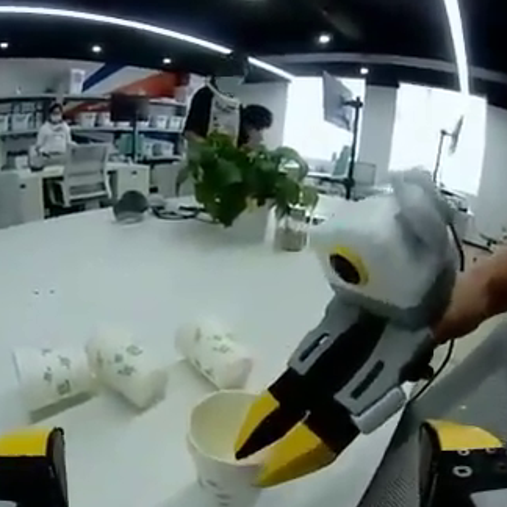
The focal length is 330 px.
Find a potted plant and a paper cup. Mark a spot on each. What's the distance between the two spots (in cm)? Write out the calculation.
Potted plant: at (241, 182), depth ~ 81.5 cm
Paper cup: at (227, 478), depth ~ 19.2 cm
Gap across the image ~ 36.9 cm
Depth gap = 81.5 - 19.2 = 62.3 cm
Total distance = sqrt(gap across the image**2 + depth gap**2) = sqrt(36.9**2 + 62.3**2) = 72.4 cm
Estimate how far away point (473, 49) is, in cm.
276.6
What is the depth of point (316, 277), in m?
0.738
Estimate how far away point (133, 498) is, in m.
0.231
